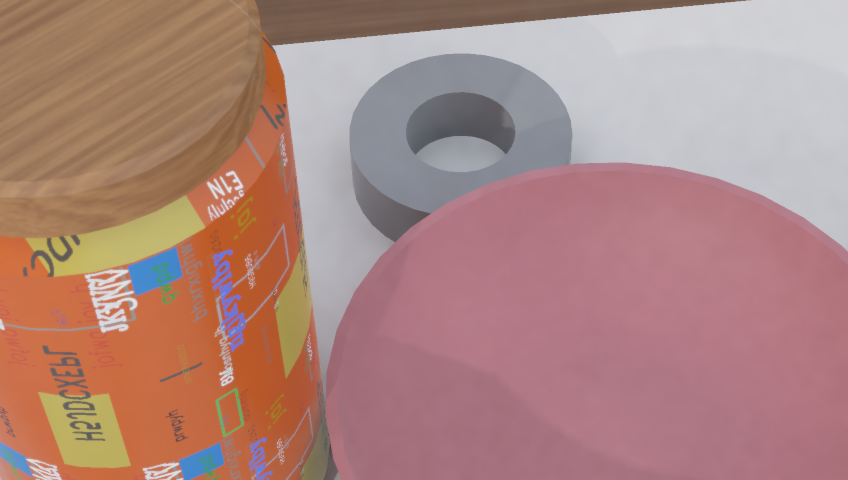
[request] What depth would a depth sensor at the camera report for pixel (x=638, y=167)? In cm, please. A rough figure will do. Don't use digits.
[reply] forty-three centimetres
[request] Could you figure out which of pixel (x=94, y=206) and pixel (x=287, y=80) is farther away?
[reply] pixel (x=287, y=80)
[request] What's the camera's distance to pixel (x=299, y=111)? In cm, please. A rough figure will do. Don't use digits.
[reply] fifty centimetres
